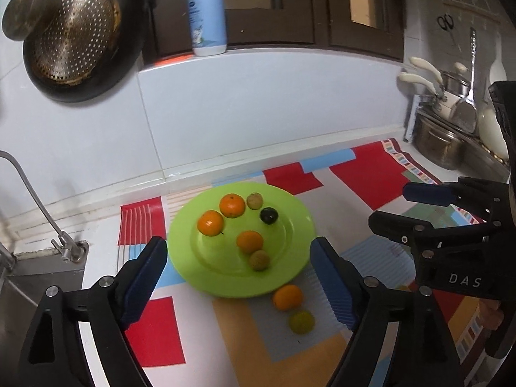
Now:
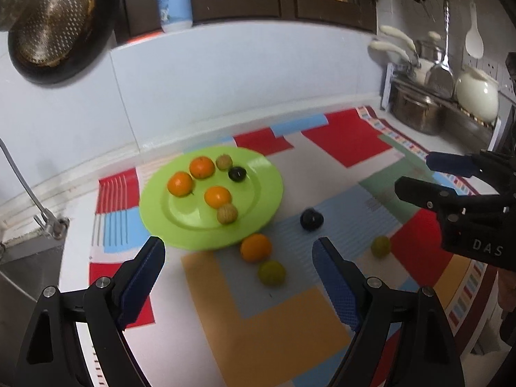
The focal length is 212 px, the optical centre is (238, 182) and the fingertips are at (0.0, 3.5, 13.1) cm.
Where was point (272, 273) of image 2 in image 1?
[302, 321]
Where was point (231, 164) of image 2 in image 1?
[261, 204]
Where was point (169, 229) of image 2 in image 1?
[199, 271]
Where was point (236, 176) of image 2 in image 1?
[268, 218]
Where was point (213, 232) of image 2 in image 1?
[245, 278]
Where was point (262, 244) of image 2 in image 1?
[293, 294]
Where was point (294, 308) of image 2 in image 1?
[319, 352]
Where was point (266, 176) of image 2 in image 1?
[297, 220]
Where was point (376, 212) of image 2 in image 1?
[398, 259]
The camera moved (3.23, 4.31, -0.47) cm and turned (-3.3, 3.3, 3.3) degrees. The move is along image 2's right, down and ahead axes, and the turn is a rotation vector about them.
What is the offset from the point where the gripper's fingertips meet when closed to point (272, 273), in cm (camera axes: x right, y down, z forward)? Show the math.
In image 1: (302, 321)
Lens distortion: too large to triangulate
Depth ≈ 19.6 cm
Right of the camera ≈ 3.4 cm
Down from the camera ≈ 9.1 cm
From the fingertips = (right, down, depth) - fingertips = (3.4, 9.1, 19.6) - (0.0, 3.5, 13.1) = (3.4, 5.6, 6.5) cm
Between the fingers? no
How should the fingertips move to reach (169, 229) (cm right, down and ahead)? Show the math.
In image 1: (199, 271)
Lens distortion: too large to triangulate
Depth ≈ 25.9 cm
Right of the camera ≈ -9.0 cm
Down from the camera ≈ 6.1 cm
From the fingertips = (right, down, depth) - fingertips = (-9.0, 6.1, 25.9) - (0.0, 3.5, 13.1) = (-9.0, 2.6, 12.8) cm
Between the fingers? no
